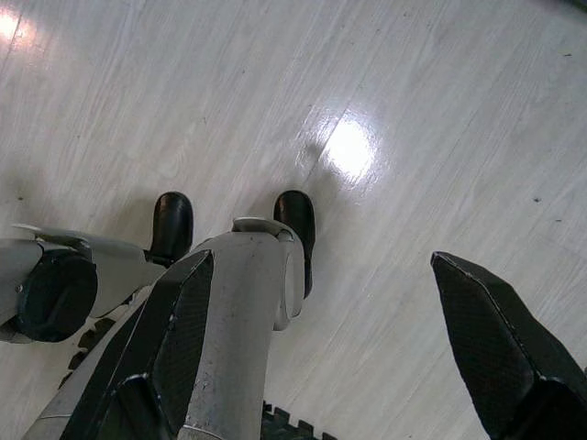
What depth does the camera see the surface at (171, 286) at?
Looks like 8.6 cm.
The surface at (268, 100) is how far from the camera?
Looks like 61.3 cm.
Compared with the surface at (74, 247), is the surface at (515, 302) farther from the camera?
No
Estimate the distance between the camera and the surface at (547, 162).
About 58.6 cm.
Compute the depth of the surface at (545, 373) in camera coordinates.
I'd say 6.5 cm.
